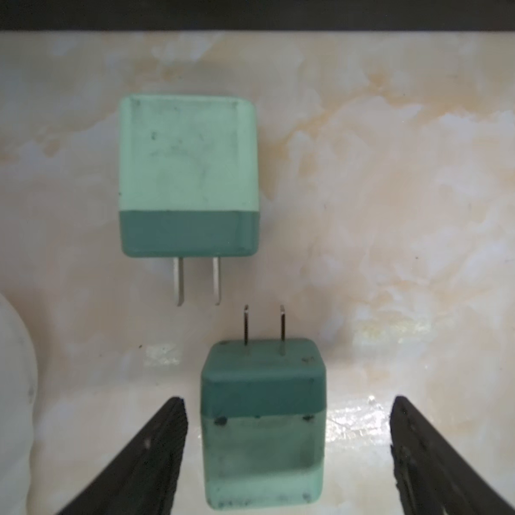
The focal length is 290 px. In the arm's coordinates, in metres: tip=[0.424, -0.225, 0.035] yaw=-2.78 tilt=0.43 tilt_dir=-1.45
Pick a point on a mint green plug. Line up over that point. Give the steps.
Mint green plug: pixel (263, 423)
Going straight down, the gripper lands at: (291, 415)
Offset right in the image ≈ -0.010 m
Offset up in the image ≈ -0.001 m
Image right, in the arm's axes = (cos(yaw), sin(yaw)) = (cos(-2.78), sin(-2.78)) = (-0.935, -0.354)
Image up, in the arm's axes = (-sin(yaw), cos(yaw)) = (0.354, -0.935)
Move = offset right × image right + offset up × image up = -0.010 × (-0.935, -0.354) + (-0.001) × (0.354, -0.935) = (0.009, 0.004) m
Goal = tip + move = (0.424, -0.225) + (0.009, 0.004) = (0.433, -0.221) m
Distance to move = √(0.009² + 0.004²) = 0.010 m
Lined up already (within 0.02 m)? 0.010 < 0.02, so yes
